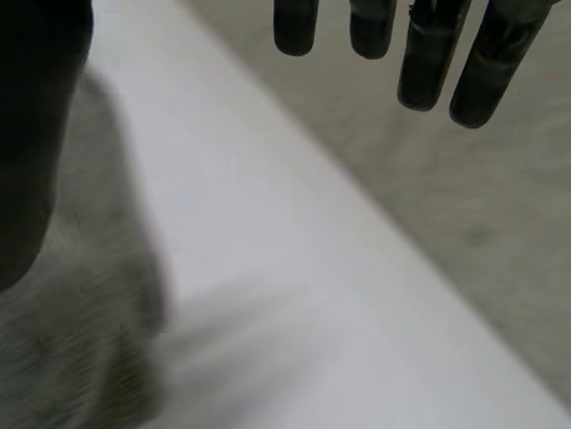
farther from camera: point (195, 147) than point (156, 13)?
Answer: no
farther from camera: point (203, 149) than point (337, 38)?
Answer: no
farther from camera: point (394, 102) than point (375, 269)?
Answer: yes
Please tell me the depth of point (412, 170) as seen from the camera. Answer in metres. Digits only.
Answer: 0.677
